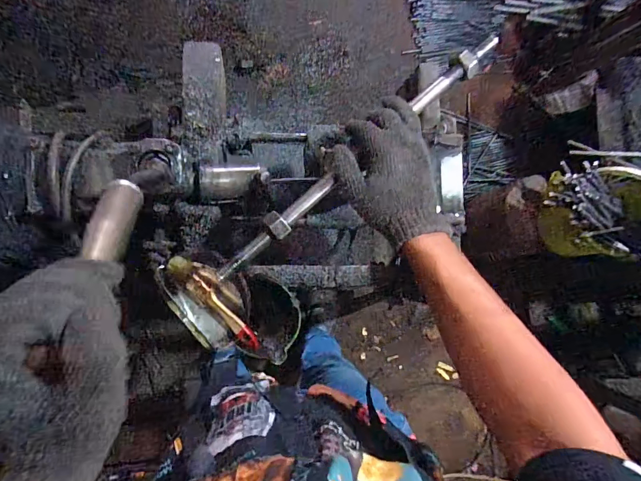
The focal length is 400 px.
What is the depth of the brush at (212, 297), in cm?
58.5
